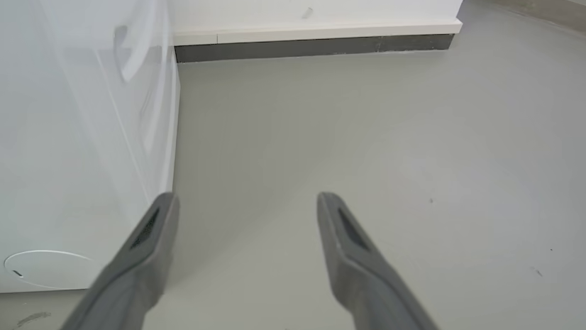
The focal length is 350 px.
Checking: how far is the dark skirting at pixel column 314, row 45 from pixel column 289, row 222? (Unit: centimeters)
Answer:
51
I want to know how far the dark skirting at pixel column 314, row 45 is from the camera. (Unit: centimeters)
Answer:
89
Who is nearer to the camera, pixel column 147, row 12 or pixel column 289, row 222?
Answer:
pixel column 147, row 12
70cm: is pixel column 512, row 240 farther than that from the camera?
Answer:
Nope.
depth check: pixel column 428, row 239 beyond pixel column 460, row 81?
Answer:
Nope.
